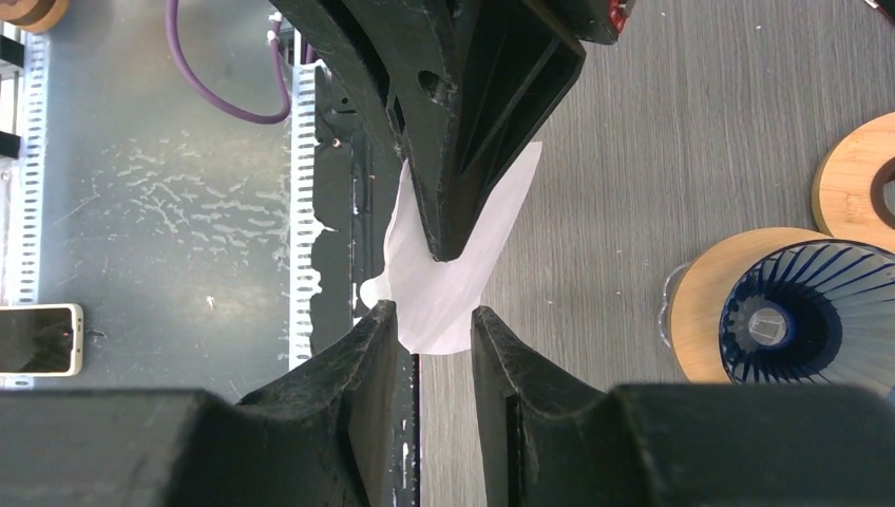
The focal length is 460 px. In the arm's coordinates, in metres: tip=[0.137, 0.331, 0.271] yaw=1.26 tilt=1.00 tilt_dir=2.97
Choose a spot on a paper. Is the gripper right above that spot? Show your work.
Paper: at (433, 289)
Spot straight below the gripper: (458, 313)
Offset right in the picture ≈ -0.006 m
Offset up in the picture ≈ 0.009 m
Picture right, in the arm's axes = (cos(yaw), sin(yaw)) = (cos(1.26), sin(1.26)) = (0.306, 0.952)
Picture up, in the arm's axes = (-sin(yaw), cos(yaw)) = (-0.952, 0.306)
Move = offset right × picture right + offset up × picture up = -0.006 × (0.306, 0.952) + 0.009 × (-0.952, 0.306) = (-0.010, -0.003) m
Target = tip + move = (0.137, 0.331) + (-0.010, -0.003) = (0.127, 0.328) m
Distance to move = √((-0.010)² + (-0.003)²) = 0.010 m
Lined up (within 0.02 m)? 0.010 < 0.02, so yes
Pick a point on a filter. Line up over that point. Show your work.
Filter: at (806, 332)
Spot straight below the gripper: (458, 313)
Offset right in the picture ≈ 0.189 m
Offset up in the picture ≈ -0.013 m
Picture right, in the arm's axes = (cos(yaw), sin(yaw)) = (cos(1.26), sin(1.26)) = (0.306, 0.952)
Picture up, in the arm's axes = (-sin(yaw), cos(yaw)) = (-0.952, 0.306)
Move = offset right × picture right + offset up × picture up = 0.189 × (0.306, 0.952) + (-0.013) × (-0.952, 0.306) = (0.070, 0.176) m
Target = tip + move = (0.137, 0.331) + (0.070, 0.176) = (0.207, 0.507) m
Distance to move = √(0.070² + 0.176²) = 0.189 m
Lined up before the move (within 0.02 m)? 0.189 ≥ 0.02, so no
